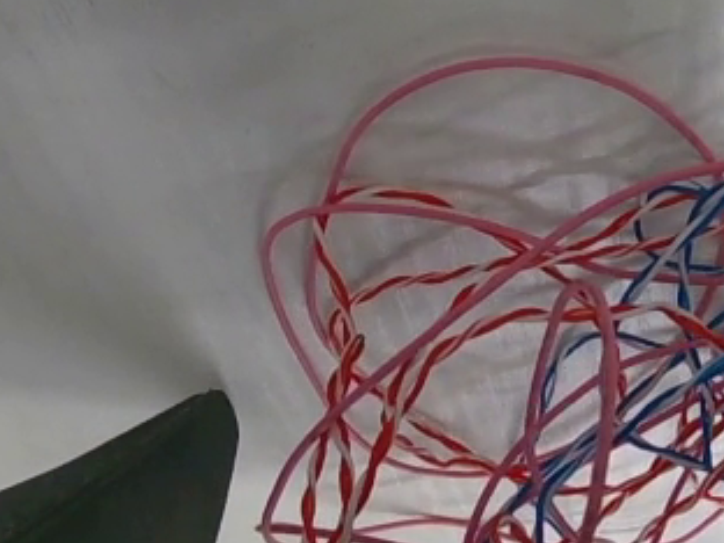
[request] Give me the direct distance from the point at <488, 42> to the point at <3, 68>. Give it in inches.
[reply] ~2.3 in
[request] Who's closer to the camera, the point at <488, 42> or the point at <277, 302>?
[reply] the point at <488, 42>
[request] Is the distance from the camera to the point at <256, 29> greater than the distance to the point at <674, 414>? (Y/N)
[reply] N
[request] What distance separates the point at <674, 414> from the point at <256, 29>? Give it in inches.
[reply] ~3.6 in
